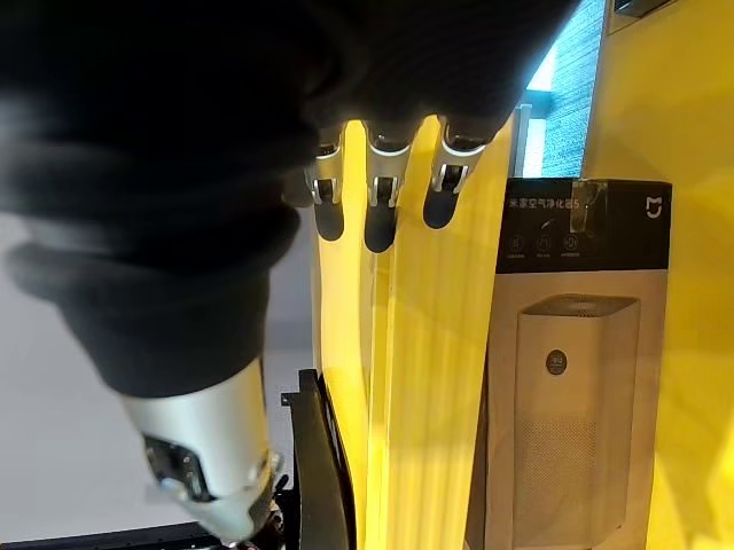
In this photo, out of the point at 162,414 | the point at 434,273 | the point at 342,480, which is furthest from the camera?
the point at 342,480

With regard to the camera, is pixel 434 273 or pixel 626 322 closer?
pixel 434 273

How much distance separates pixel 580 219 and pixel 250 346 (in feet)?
1.47

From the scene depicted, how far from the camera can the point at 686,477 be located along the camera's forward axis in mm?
446

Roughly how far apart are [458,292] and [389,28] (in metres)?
0.14

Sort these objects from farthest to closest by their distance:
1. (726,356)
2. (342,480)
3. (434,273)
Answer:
(726,356) > (342,480) > (434,273)

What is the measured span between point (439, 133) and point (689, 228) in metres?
0.52

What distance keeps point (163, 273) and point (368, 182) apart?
0.334ft

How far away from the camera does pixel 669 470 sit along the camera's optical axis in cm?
46.7

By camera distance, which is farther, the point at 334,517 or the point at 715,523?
the point at 715,523

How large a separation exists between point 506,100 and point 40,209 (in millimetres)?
84

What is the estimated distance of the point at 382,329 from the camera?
0.18 metres

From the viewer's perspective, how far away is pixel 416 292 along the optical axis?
172 mm

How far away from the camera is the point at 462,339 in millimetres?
185

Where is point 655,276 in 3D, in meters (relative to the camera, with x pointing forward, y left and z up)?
(0.446, -0.387, 0.016)

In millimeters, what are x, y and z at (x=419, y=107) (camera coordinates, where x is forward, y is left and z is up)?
(71, -13, 37)

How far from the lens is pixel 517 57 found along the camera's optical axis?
0.07m

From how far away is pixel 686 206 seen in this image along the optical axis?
436 millimetres

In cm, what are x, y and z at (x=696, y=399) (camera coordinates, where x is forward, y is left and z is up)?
(43.3, -43.3, -14.1)

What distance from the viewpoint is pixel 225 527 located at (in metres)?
0.09

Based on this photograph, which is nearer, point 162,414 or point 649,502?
point 162,414

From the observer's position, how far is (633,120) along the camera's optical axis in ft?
1.63

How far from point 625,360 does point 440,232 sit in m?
0.44
